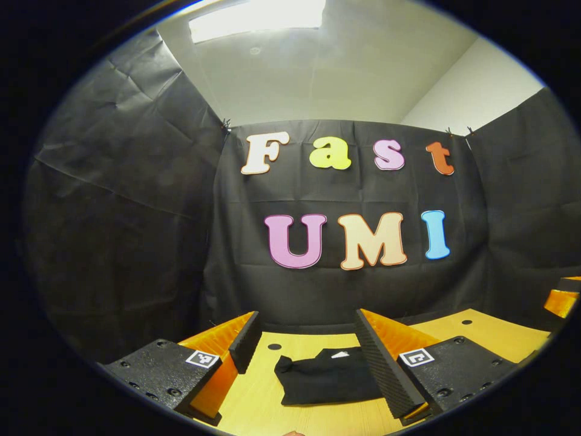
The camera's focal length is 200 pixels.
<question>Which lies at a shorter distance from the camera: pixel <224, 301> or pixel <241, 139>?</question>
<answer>pixel <224, 301></answer>
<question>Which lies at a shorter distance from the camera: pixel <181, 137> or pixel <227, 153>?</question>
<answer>pixel <181, 137></answer>
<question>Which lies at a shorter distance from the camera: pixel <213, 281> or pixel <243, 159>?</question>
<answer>pixel <213, 281></answer>
